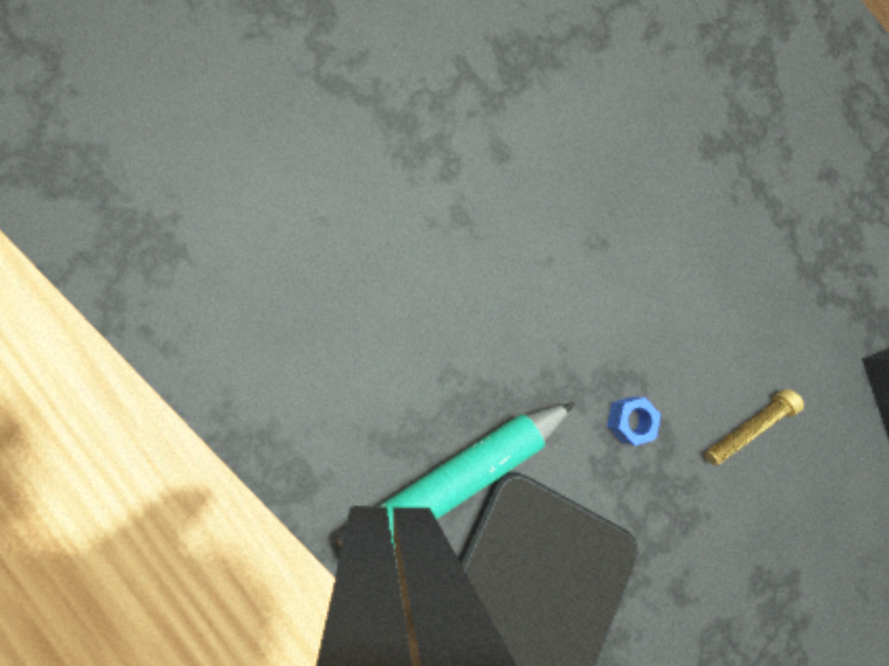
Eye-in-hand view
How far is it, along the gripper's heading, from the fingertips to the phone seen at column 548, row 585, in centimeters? 16.7
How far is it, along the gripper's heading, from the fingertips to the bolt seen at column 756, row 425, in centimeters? 20.4
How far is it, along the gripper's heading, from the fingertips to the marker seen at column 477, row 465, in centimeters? 16.3
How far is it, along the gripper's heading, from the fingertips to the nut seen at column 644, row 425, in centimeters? 19.6
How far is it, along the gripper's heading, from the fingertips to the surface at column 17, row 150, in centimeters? 16.4
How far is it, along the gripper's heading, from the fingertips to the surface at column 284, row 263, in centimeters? 17.8
